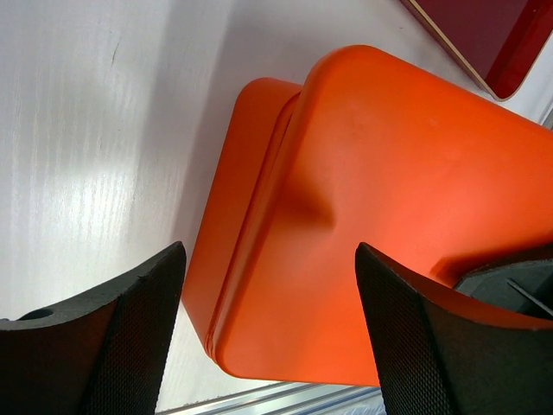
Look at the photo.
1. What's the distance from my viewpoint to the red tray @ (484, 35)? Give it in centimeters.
29.8 cm
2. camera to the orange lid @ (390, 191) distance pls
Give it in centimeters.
16.2 cm
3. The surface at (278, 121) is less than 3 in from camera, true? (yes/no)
No
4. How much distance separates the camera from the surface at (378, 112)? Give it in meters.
0.146 m
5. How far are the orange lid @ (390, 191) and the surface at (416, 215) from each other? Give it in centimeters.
2.2 cm
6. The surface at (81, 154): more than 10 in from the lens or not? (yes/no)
No
